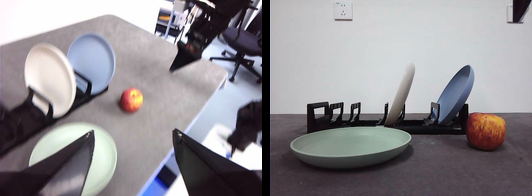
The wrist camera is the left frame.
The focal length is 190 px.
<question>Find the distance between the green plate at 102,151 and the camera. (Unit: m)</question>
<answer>0.487m.</answer>
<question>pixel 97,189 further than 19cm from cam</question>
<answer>Yes</answer>
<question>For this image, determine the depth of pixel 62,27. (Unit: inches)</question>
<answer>About 36.7in.</answer>
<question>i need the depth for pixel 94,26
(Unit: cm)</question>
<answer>It's roughly 99.3cm from the lens.</answer>
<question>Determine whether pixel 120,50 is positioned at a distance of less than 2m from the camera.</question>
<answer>Yes</answer>
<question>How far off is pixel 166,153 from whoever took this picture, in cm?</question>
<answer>It's roughly 52.7cm from the lens.</answer>
